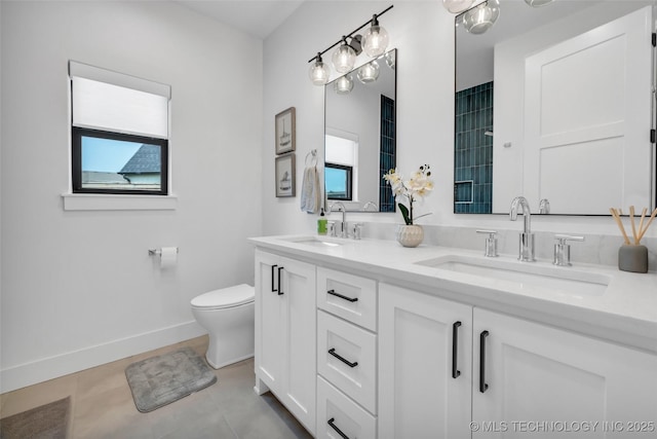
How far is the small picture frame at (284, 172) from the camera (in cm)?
246.7
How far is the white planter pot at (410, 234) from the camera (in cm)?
136.2
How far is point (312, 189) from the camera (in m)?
2.127
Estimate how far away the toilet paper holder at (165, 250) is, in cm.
223.2
